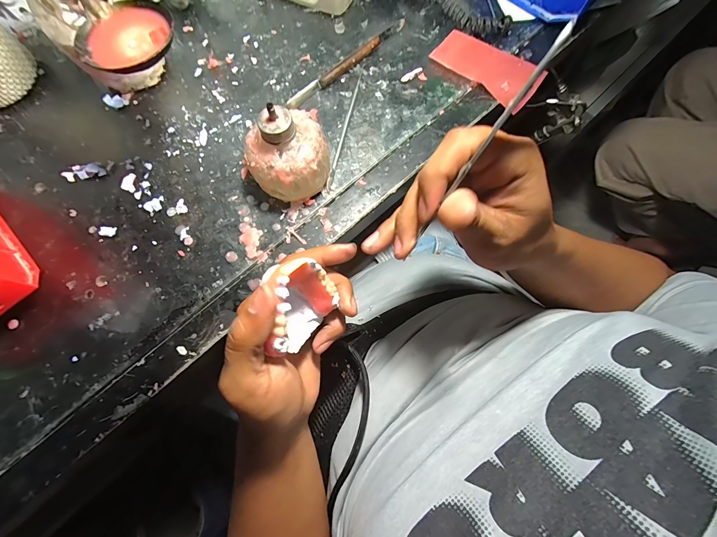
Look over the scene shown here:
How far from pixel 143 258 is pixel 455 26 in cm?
42.6

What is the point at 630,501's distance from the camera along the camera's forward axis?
155 millimetres

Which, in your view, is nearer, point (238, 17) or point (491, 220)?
point (491, 220)

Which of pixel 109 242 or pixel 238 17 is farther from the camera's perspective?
pixel 238 17

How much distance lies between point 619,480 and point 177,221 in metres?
0.381

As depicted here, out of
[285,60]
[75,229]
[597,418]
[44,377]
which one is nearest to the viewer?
[597,418]

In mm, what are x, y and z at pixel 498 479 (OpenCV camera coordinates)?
(86, 129, 191)

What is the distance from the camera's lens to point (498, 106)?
0.346m

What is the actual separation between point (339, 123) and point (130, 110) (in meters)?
0.229

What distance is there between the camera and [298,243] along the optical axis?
0.304 meters

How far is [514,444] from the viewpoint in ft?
0.666

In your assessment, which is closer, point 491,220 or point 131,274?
point 491,220

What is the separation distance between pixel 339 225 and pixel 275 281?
13.3cm

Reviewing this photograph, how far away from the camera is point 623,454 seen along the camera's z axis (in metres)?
0.170

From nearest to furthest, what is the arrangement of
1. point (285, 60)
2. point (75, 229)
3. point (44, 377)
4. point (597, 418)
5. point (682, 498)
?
point (682, 498) → point (597, 418) → point (44, 377) → point (75, 229) → point (285, 60)

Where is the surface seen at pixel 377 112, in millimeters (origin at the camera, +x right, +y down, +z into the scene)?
(21, -170, 340)

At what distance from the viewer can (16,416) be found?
0.261m

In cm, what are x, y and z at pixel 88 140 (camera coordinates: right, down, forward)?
(-28.5, -13.5, 32.9)

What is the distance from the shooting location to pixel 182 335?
0.282 metres

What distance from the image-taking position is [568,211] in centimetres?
115.4

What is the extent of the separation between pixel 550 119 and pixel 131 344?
615 millimetres

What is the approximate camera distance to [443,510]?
192mm

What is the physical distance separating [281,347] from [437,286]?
199 millimetres
